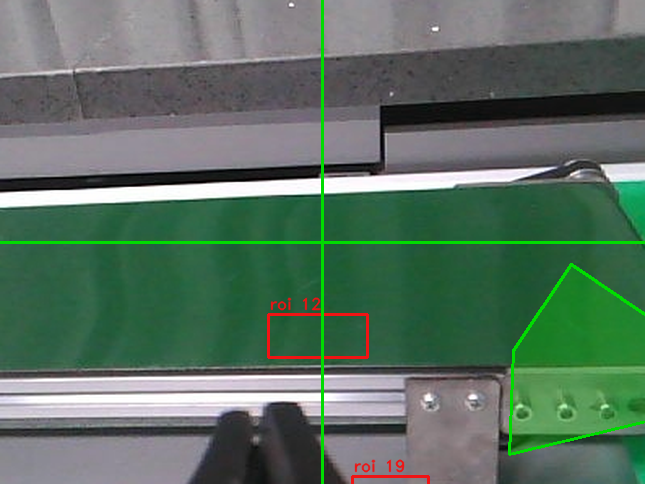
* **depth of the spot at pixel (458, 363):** 29 centimetres
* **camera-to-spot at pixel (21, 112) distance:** 58 centimetres
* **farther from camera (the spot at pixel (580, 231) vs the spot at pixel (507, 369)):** the spot at pixel (580, 231)
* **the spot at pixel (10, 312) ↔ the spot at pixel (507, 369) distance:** 21 centimetres
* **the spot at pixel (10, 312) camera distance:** 34 centimetres
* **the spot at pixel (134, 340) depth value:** 31 centimetres
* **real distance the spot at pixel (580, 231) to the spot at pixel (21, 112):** 41 centimetres
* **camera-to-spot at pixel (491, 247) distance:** 36 centimetres
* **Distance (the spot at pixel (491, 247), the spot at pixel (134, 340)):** 16 centimetres
